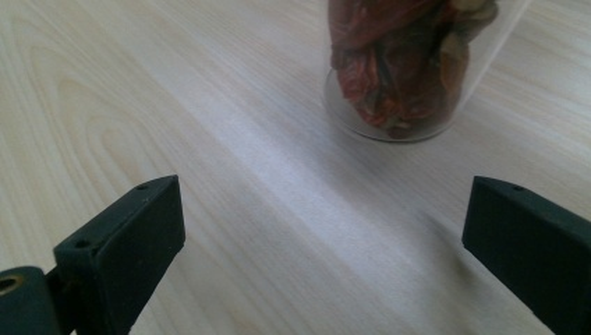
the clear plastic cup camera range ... 4.0 inches
